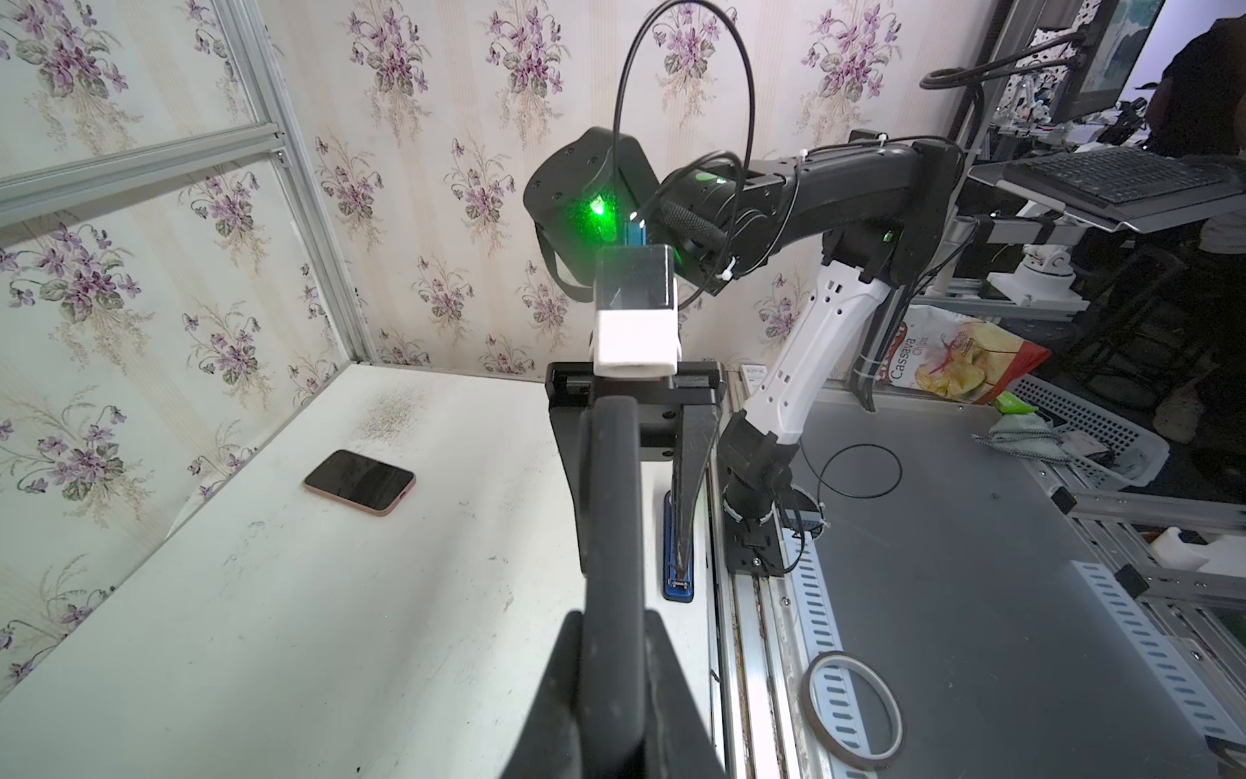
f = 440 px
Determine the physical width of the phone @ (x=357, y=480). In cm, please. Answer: approx. 7.2 centimeters
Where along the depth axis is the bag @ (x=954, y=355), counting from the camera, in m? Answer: approx. 0.775 meters
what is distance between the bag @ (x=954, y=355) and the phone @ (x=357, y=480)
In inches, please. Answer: approx. 39.7 inches
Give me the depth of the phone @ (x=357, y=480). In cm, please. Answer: approx. 64.9 centimeters
